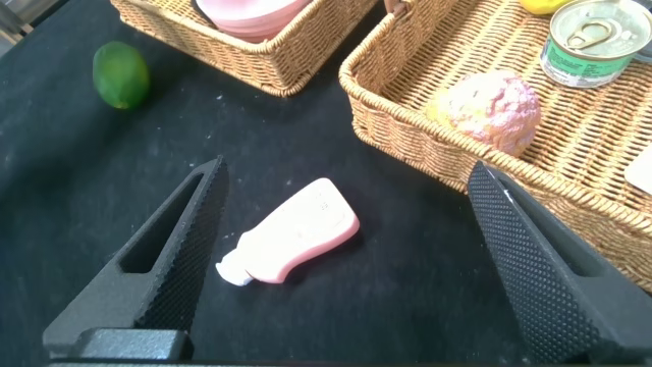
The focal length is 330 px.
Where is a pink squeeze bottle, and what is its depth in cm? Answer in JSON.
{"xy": [290, 245], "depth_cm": 25.2}
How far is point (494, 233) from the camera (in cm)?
10.0
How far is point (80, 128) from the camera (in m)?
0.429
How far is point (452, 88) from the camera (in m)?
0.245
